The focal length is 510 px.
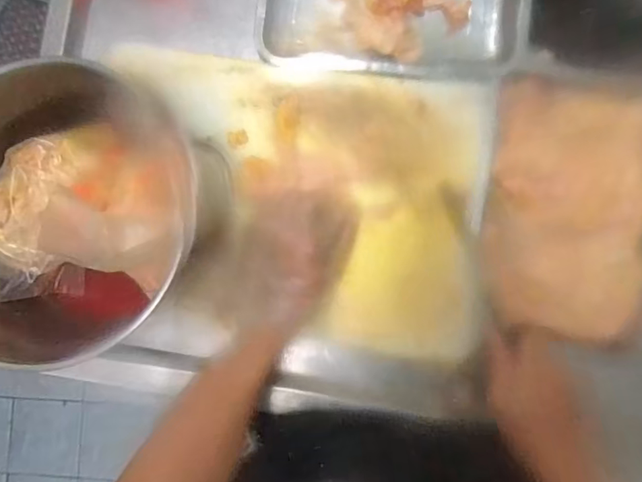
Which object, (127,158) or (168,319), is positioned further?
(168,319)

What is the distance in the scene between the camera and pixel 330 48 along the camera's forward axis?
22.84 inches

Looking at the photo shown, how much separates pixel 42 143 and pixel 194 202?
6.53 inches

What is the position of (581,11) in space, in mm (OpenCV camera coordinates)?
(303, -270, 595)

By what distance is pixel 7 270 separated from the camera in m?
0.49

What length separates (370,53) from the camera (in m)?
0.57

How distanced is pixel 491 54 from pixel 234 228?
1.158 ft

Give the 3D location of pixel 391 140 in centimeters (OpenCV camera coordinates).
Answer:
(7.7, -11.3, 56.3)

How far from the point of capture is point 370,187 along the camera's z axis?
55.9 cm

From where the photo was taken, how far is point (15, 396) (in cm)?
136.9

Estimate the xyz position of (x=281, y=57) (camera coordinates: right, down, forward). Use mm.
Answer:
(-47, -214, 575)

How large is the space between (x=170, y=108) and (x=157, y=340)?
0.26m

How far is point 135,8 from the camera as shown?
0.59m

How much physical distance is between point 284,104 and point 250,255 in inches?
6.94

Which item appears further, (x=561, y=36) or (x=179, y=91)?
(x=561, y=36)

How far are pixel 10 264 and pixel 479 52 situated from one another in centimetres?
54.7

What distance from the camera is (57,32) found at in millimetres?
577

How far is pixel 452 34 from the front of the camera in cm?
58.5

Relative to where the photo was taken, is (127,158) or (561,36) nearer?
(127,158)

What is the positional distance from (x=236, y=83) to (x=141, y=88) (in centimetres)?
10.5

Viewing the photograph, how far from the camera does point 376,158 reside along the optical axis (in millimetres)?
562
